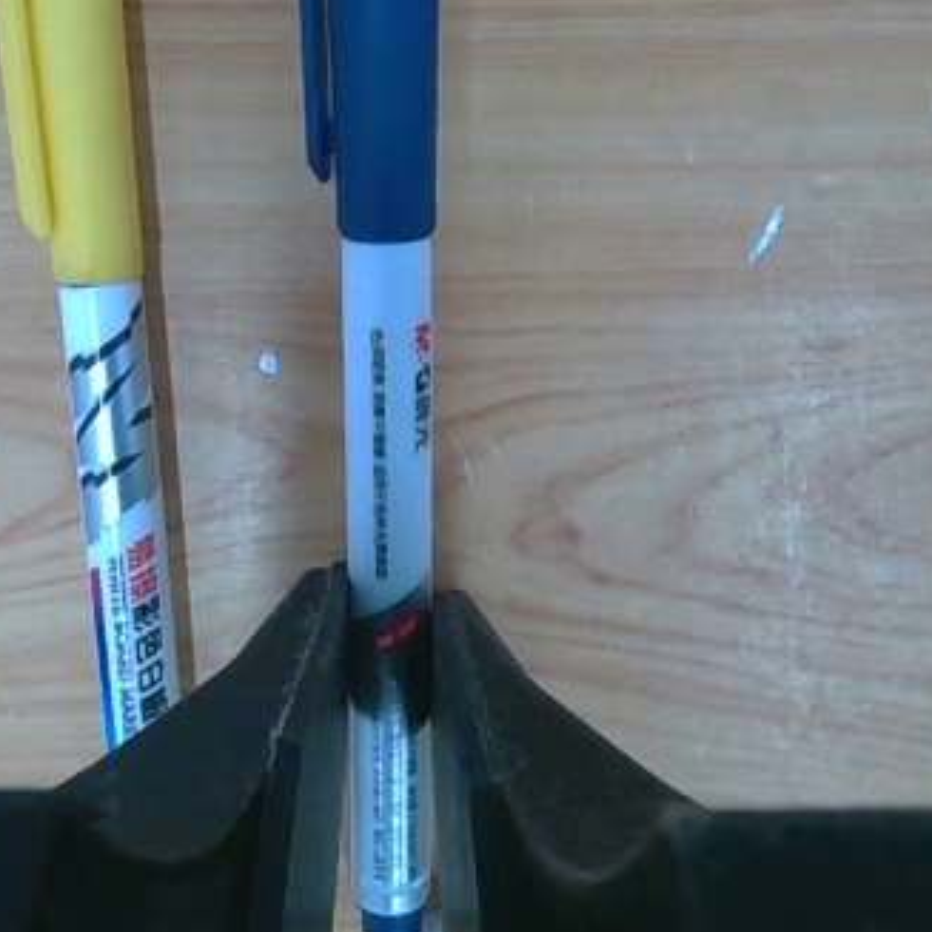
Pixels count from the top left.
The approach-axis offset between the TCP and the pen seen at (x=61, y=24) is 1.4 in.
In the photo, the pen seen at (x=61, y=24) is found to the left of the gripper.
